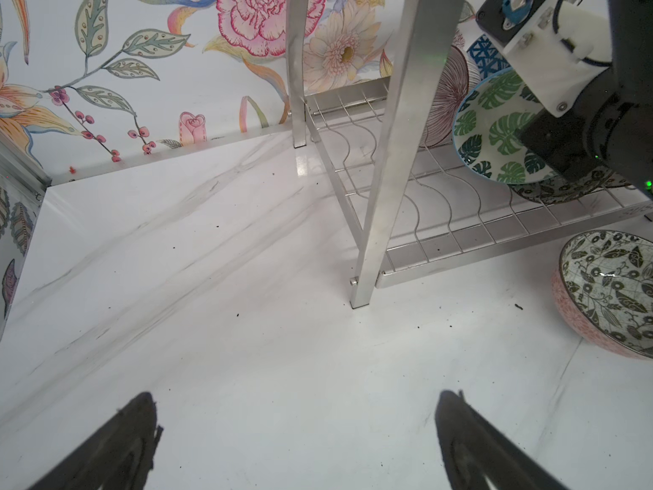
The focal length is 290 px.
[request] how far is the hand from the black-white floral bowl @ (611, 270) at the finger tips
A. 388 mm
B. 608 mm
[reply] A
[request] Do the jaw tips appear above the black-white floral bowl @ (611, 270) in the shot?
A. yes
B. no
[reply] B
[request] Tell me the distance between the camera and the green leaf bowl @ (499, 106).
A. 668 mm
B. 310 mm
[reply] B
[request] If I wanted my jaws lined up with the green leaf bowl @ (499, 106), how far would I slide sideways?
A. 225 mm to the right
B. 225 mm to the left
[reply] A
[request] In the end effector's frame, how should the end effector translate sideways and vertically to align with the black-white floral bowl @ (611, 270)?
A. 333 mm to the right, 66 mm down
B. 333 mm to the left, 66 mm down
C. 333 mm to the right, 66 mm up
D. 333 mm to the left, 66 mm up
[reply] A
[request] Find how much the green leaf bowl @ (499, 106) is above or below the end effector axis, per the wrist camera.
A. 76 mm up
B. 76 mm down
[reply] A
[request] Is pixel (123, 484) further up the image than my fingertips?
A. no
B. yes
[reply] A
